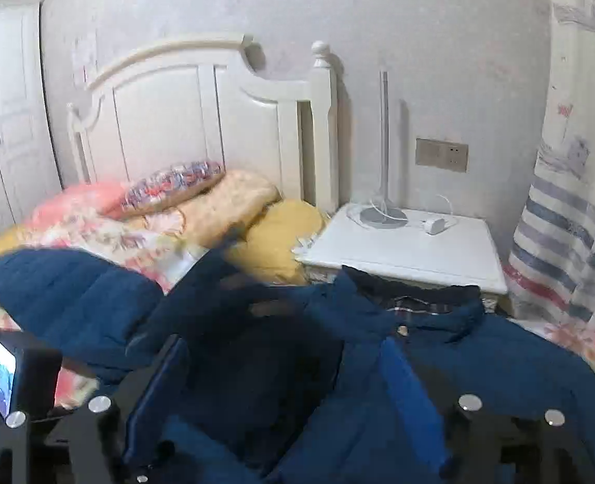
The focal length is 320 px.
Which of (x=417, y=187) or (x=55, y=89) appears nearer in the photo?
(x=417, y=187)

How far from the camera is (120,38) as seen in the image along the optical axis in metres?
1.18

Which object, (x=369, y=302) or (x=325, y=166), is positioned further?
(x=325, y=166)

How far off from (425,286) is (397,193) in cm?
43.8

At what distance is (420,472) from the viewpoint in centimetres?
17.4

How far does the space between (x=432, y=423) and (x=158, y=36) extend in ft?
5.09

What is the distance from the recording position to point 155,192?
934mm

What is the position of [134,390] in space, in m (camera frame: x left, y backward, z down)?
(0.046, -0.076, 0.042)

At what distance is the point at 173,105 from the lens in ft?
3.89

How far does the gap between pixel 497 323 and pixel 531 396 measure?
12.9 centimetres

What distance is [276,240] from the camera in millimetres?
927

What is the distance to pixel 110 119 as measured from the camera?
1353 millimetres

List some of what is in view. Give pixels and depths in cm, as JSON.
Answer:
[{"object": "jacket", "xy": [521, 384], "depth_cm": 22.9}, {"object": "white nightstand", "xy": [406, 254], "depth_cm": 80.2}, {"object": "white headboard", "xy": [204, 124], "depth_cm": 117.1}]

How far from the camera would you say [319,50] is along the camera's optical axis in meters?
0.88

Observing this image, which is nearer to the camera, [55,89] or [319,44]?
[319,44]

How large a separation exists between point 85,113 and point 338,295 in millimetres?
1879

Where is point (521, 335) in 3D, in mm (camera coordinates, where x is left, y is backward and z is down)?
(-266, -301, 106)

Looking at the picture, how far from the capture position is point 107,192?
1.34 m
